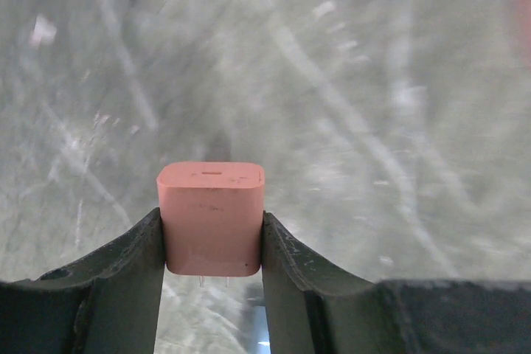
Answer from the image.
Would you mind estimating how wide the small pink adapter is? roughly 0.039 m
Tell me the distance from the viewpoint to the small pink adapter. roughly 0.117 m
